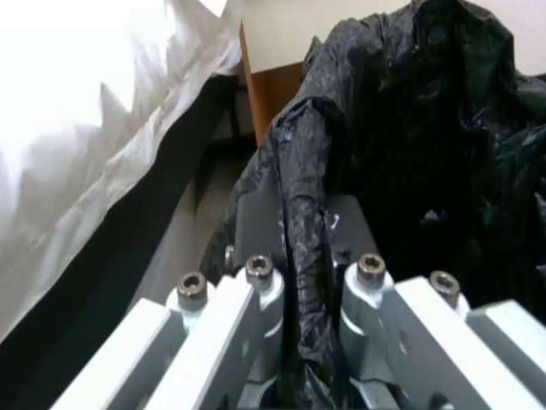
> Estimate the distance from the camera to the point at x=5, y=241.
Estimated at 19.3 centimetres.
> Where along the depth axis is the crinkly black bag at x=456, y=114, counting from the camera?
Close to 17.3 centimetres.
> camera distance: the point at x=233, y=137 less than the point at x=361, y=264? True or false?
False.
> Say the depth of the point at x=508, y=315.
That's 7.8 centimetres.
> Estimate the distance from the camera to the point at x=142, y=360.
Approximately 7.2 centimetres.
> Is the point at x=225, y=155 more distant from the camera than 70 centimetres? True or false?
True.
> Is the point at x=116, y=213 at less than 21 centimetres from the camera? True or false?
False.
